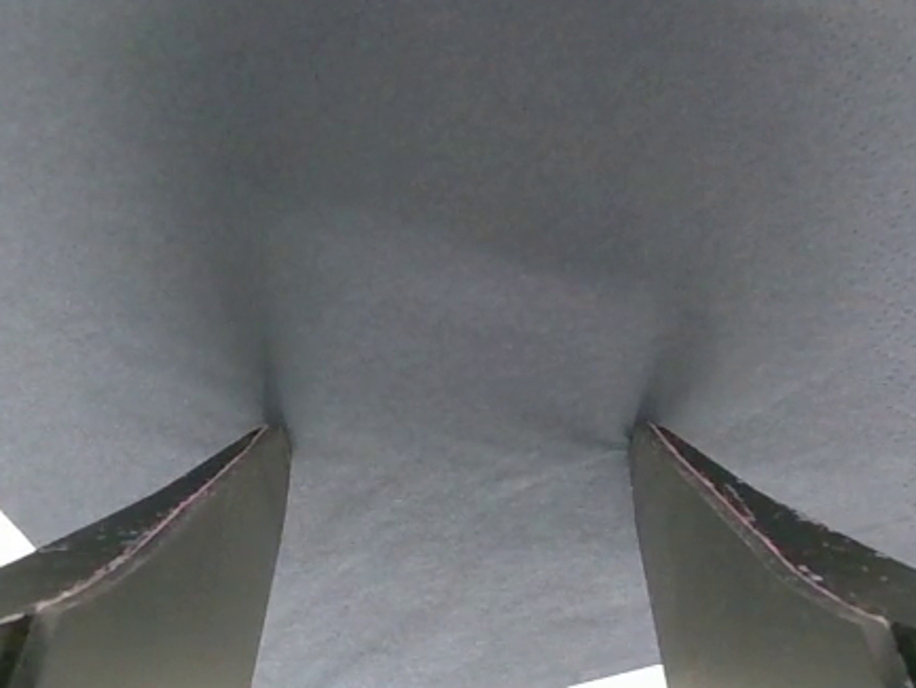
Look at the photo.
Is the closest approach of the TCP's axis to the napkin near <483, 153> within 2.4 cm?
no
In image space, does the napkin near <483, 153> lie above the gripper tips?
Yes.
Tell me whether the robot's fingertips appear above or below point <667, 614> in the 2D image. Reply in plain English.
The robot's fingertips appear above point <667, 614> in the 2D image.
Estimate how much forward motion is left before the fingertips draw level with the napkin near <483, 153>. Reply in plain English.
The approach-axis offset between the TCP and the napkin near <483, 153> is 2.0 cm.
